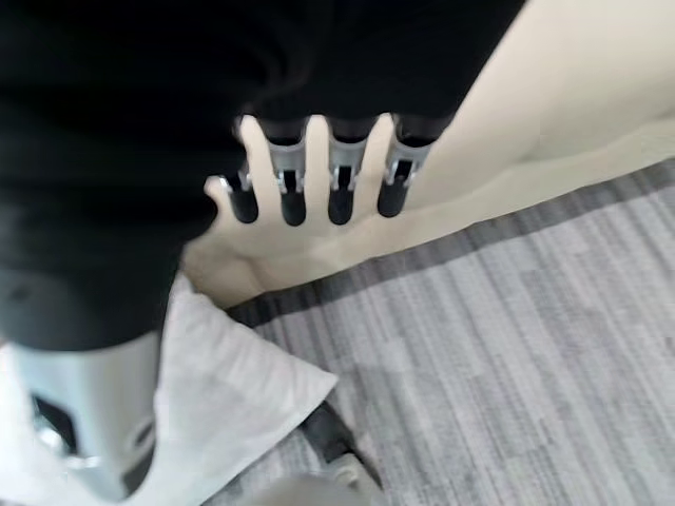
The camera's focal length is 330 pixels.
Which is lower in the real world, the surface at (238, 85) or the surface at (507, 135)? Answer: surface at (507, 135)
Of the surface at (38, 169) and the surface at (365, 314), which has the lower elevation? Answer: surface at (365, 314)
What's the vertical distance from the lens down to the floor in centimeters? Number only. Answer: 64
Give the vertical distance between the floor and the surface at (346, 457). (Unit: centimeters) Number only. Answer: 5
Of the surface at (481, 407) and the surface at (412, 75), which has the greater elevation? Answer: surface at (412, 75)
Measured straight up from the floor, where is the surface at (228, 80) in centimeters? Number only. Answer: 60
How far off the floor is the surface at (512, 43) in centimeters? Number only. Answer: 40
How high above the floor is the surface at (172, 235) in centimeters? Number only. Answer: 59
